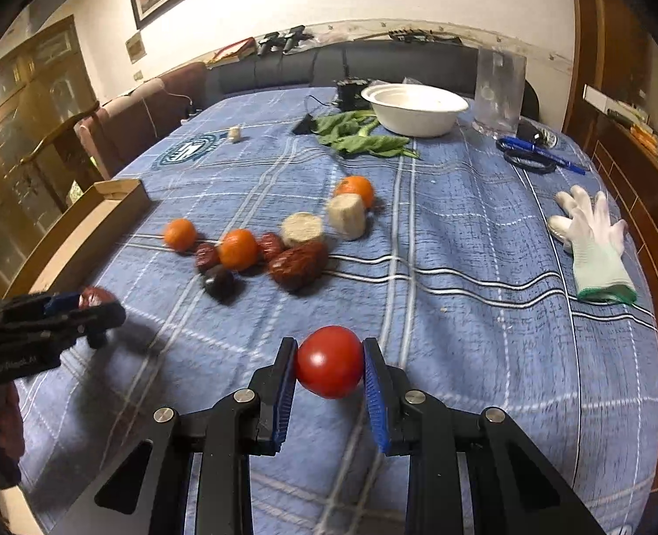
Q: How much distance separates the camera from the spot at (x=346, y=403) in mm? A rough figure will do. Number only.
A: 129
Q: What is the direct line distance between the spot at (x=346, y=403) and the spot at (x=300, y=484) in mm? A rough figure will do. Number only.
A: 51
Q: Which of the spot at (x=298, y=109) and the spot at (x=440, y=176) is at the front, depth-wise?
A: spot at (x=440, y=176)
Q: what is the distance from camera to the spot at (x=483, y=197) minus the distance to the spot at (x=300, y=484)
In mm, please. A rough figure will do. Number only.
A: 116
Q: how far apart the spot at (x=440, y=176) and the spot at (x=378, y=231)
In mm, please. A rough figure will do. Number only.
A: 109
Q: What's the depth to the spot at (x=262, y=389) in mm? A rough figure will do. Number only.
A: 78
Q: From where this photo was taken, how far away is the spot at (x=378, y=231) in mm? A rough figure will do. Number only.
A: 204
